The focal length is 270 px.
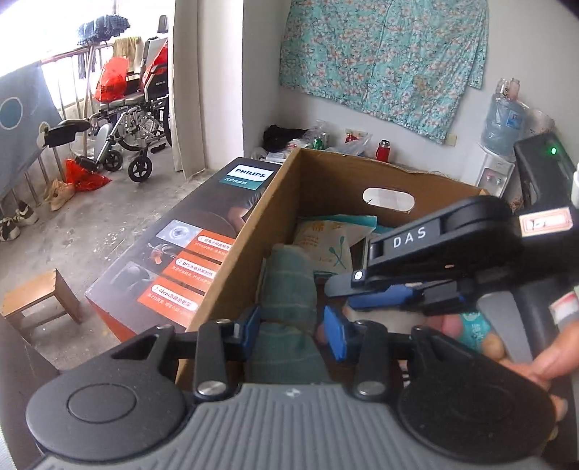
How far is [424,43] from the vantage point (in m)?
1.263

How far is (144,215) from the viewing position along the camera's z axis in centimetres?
126.7

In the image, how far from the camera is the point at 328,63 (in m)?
1.507

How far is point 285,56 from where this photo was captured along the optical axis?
1516mm

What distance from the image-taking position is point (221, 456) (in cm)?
4.1

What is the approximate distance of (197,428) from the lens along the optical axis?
0.157 feet

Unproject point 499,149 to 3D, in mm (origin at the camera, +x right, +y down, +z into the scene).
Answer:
(1368, -661, 1342)

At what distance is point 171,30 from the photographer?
35.99 inches

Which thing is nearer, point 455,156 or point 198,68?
point 198,68

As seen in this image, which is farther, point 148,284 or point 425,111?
point 425,111

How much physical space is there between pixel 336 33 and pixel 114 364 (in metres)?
1.966

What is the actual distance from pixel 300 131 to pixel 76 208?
155.8 centimetres

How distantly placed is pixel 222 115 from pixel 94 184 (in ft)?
3.108

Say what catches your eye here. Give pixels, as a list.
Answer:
- brown cardboard box (362, 174)

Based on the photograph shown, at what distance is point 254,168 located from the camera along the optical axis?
2.227ft

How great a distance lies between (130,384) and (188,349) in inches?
1.41

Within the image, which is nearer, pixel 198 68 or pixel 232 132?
pixel 198 68

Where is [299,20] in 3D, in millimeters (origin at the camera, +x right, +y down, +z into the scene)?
(49, -1490, 1328)
